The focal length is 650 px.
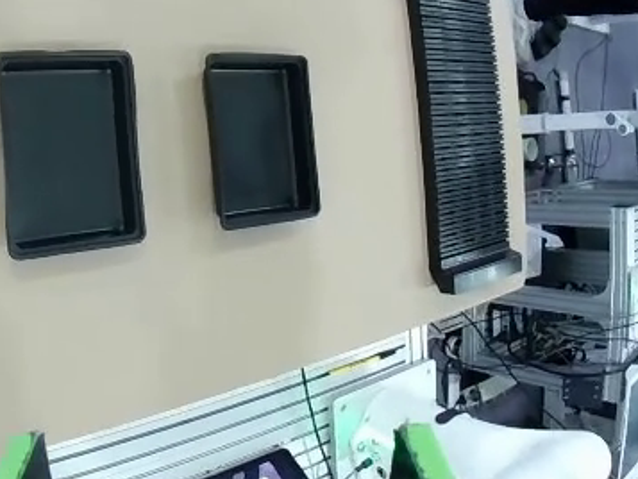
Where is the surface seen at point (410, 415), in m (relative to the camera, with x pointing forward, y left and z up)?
(1.026, -0.155, -0.286)

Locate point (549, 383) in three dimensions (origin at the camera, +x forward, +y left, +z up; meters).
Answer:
(2.033, -0.781, -0.472)

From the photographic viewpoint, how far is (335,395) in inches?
40.22

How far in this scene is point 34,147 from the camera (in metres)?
0.564

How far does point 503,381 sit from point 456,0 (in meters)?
1.856

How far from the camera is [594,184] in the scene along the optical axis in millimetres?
2458

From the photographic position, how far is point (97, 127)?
604mm

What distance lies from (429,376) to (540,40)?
84.33 inches

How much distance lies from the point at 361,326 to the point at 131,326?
13.11 inches

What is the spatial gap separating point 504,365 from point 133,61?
191.9 cm

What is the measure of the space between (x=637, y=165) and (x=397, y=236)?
10.810ft

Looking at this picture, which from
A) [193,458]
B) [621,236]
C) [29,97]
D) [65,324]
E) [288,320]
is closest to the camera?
[29,97]

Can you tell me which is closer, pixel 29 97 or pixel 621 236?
pixel 29 97

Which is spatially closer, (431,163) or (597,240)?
(431,163)

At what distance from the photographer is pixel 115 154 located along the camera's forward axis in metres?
0.618

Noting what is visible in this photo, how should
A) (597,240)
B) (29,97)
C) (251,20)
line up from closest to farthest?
(29,97) < (251,20) < (597,240)

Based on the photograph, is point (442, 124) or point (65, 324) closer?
point (65, 324)

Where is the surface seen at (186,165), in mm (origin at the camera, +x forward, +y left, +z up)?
(675, 140, 80)

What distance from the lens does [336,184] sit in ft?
2.666

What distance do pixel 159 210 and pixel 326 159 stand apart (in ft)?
0.769

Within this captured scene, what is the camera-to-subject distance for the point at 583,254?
7.613ft

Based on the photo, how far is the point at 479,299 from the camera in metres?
1.030

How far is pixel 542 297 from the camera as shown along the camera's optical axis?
199.6 centimetres
